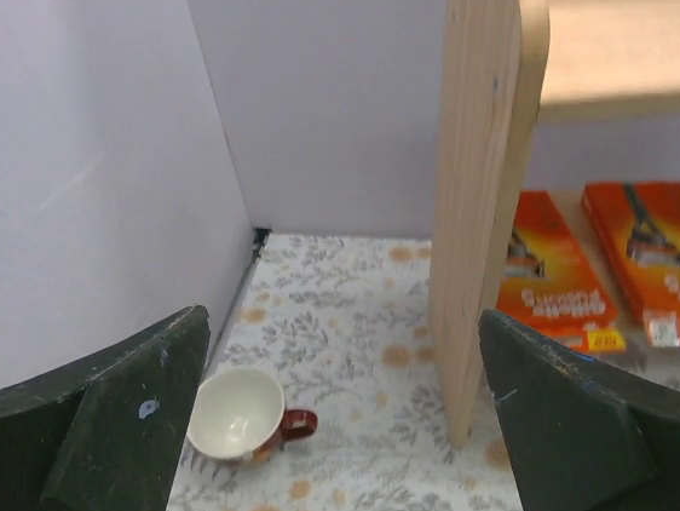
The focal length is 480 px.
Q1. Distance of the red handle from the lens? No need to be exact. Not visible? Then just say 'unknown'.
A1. 20 inches.

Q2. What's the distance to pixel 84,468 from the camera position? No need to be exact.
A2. 3 inches.

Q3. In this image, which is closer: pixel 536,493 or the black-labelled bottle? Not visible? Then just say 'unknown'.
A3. unknown

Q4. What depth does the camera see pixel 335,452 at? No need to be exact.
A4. 22 inches.

